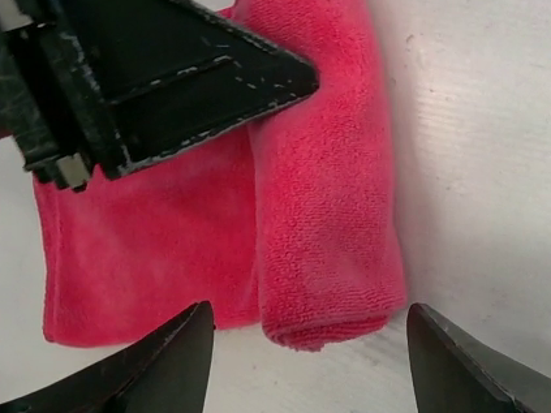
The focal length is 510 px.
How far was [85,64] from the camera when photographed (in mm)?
161

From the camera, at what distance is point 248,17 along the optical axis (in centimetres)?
20.4

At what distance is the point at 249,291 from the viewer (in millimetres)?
234

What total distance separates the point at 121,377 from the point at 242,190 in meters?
0.15

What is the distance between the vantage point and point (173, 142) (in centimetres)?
18.7

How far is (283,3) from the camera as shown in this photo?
0.20m

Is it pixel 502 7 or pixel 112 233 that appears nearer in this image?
pixel 502 7

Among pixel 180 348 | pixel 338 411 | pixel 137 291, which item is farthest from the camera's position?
pixel 137 291

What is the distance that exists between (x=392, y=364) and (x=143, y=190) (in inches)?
5.88

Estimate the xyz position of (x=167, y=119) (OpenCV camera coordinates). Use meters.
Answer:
(-0.037, -0.030, 0.186)

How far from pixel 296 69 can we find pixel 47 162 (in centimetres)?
9.4

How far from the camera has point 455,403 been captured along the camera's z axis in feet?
0.31

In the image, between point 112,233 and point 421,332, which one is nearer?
point 421,332

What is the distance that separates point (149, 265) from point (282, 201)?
0.366 feet

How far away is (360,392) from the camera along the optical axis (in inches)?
8.63

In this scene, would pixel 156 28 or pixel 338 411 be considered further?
pixel 338 411

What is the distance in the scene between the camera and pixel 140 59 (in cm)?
17.9

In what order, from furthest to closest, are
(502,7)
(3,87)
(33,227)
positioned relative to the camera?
(33,227)
(502,7)
(3,87)

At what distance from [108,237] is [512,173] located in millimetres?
205

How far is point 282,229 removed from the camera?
0.596ft

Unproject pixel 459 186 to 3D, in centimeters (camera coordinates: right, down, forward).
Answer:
(7.3, -0.8, 20.2)

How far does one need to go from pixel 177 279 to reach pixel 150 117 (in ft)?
0.33

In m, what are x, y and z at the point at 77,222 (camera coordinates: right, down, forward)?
(-0.110, 0.009, 0.294)
